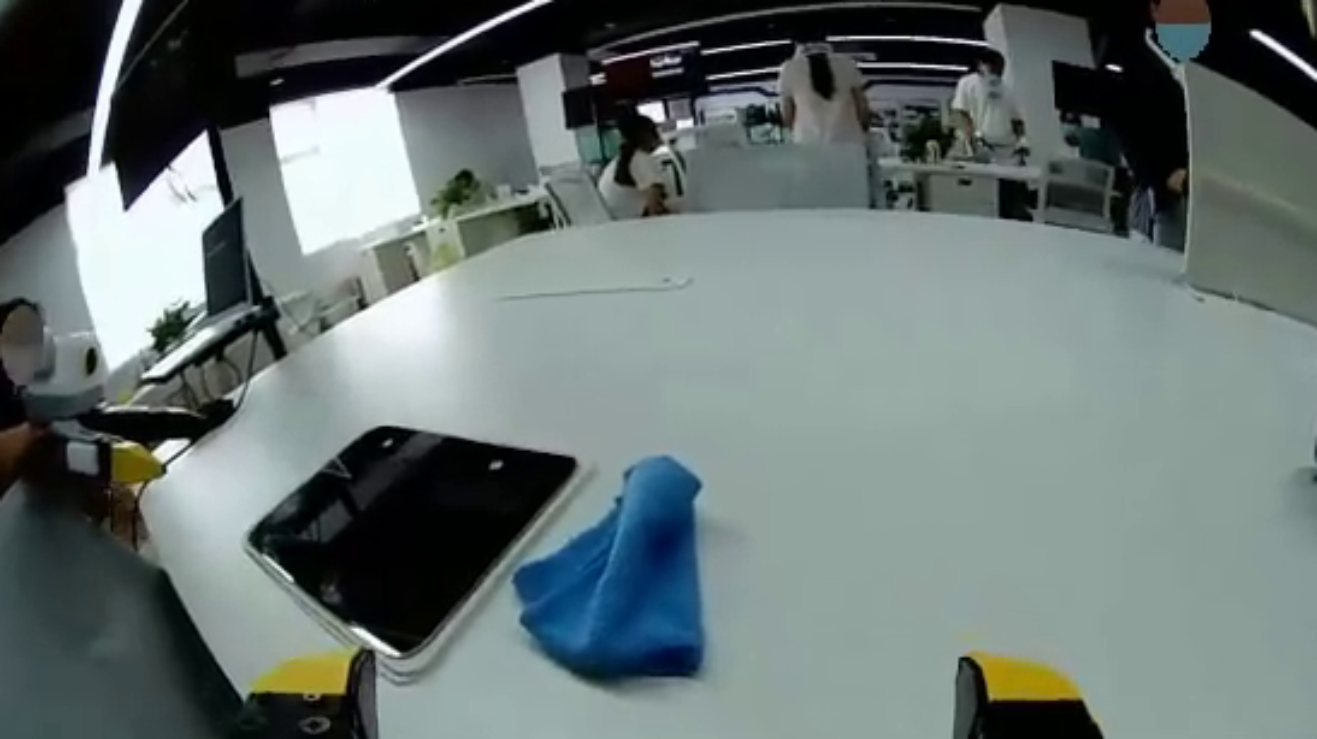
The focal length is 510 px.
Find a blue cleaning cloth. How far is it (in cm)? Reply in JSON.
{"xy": [615, 605], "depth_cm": 18.7}
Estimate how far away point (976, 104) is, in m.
2.369
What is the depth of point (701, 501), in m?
0.254
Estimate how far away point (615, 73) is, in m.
2.563
